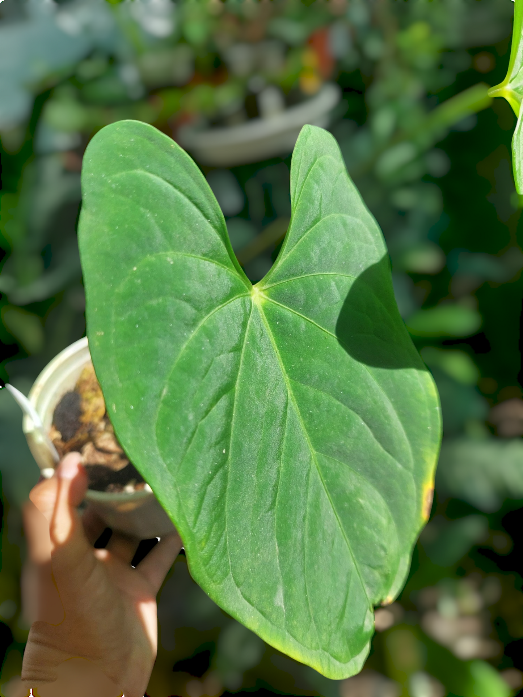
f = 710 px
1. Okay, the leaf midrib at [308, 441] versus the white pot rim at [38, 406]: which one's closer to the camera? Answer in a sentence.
The leaf midrib is closest.
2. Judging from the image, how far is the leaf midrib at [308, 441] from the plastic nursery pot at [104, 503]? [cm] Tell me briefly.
Roughly 11.4 cm.
